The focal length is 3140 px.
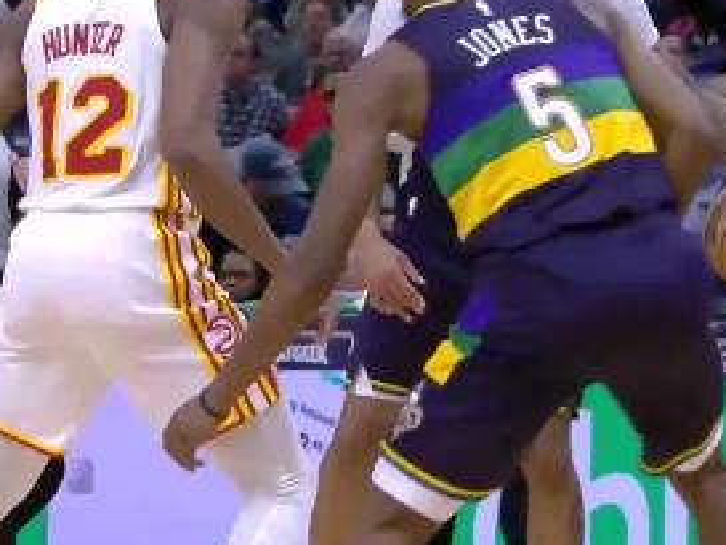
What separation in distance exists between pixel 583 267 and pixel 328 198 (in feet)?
1.70

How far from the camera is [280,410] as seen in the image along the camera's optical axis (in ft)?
22.9

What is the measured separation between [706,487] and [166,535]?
4.71m

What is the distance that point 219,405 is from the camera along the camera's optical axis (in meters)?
6.33

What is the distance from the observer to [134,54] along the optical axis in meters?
6.98

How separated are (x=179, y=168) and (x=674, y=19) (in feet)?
26.5

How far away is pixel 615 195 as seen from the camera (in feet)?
20.1

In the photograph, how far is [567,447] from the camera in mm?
7796

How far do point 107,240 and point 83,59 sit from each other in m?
0.43

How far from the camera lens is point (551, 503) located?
778cm

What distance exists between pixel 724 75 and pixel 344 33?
91.6 inches

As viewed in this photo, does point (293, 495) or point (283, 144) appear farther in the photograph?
point (283, 144)

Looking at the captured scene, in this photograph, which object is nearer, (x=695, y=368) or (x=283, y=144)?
(x=695, y=368)

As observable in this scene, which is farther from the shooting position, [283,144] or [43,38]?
[283,144]

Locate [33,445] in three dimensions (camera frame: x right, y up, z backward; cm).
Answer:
(-74, -39, -703)

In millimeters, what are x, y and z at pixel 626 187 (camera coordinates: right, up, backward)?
(517, 167, -6162)

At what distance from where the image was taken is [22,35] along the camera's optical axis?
7156mm

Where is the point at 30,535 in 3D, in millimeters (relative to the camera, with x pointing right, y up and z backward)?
(-1209, -958, -11414)

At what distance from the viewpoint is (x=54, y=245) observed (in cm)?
691

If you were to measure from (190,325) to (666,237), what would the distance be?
4.08ft

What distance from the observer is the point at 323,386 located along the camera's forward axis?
1056 cm
